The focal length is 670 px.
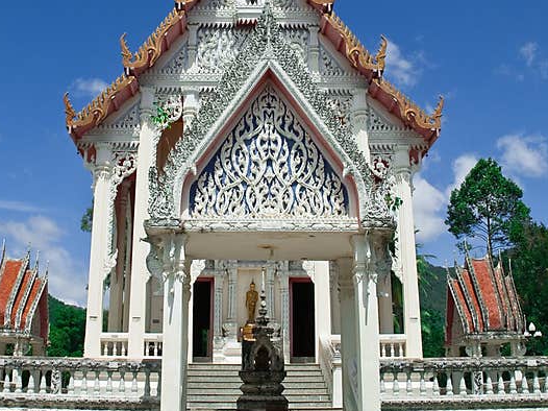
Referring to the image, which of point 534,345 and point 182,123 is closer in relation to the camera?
point 182,123

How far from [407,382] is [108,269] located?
862cm

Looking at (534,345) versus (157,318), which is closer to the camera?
(157,318)

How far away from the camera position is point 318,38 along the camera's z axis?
59.0 ft

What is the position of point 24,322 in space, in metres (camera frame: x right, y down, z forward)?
(-5.79, 2.72, 15.42)

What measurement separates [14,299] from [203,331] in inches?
221

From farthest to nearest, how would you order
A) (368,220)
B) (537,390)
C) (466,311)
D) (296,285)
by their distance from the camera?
(296,285)
(466,311)
(537,390)
(368,220)

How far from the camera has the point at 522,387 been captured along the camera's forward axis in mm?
10016

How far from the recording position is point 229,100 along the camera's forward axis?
8.36m

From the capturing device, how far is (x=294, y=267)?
752 inches

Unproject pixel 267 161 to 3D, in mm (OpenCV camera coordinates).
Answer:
(-88, -553, 8413)

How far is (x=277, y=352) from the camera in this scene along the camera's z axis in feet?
34.9

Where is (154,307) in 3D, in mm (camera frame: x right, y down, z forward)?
(-3171, 2695, 17782)

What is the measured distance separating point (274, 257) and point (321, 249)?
92cm

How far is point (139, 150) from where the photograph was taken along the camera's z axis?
1693 centimetres

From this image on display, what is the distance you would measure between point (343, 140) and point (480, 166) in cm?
4910

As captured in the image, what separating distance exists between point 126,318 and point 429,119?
9.84m

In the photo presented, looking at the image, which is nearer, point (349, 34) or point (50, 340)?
point (349, 34)

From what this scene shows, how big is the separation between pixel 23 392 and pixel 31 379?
21 centimetres

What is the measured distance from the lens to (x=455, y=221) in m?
55.0

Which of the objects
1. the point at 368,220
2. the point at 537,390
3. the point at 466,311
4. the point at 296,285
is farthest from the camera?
the point at 296,285

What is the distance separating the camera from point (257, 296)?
16107 millimetres

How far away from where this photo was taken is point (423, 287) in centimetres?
3642
